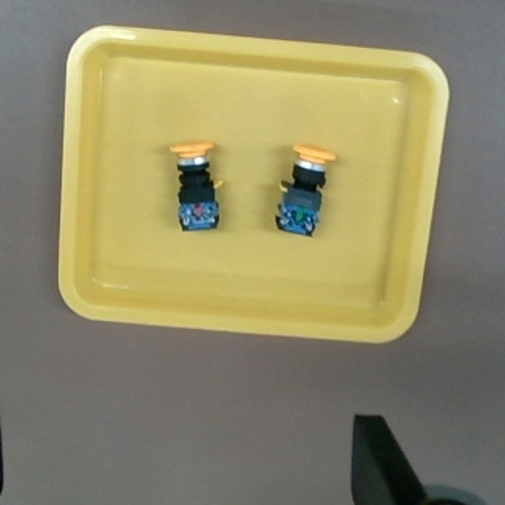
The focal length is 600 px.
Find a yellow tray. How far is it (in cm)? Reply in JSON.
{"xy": [149, 90], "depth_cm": 54.6}
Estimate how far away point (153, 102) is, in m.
0.548
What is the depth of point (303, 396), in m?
0.593
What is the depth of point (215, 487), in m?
0.611
